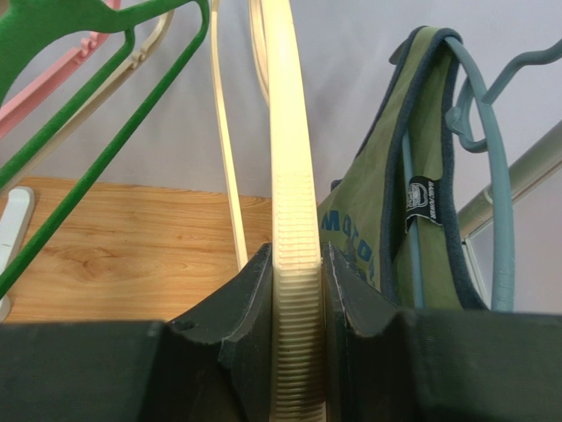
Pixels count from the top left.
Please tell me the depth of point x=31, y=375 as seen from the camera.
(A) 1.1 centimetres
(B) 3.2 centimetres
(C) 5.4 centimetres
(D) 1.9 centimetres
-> (B) 3.2 centimetres
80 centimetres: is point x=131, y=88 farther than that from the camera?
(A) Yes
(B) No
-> (B) No
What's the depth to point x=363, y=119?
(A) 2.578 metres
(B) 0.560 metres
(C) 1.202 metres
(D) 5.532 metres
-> (B) 0.560 metres
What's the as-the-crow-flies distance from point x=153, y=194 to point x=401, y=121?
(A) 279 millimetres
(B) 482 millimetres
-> (B) 482 millimetres
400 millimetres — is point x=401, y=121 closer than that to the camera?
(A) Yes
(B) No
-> (A) Yes
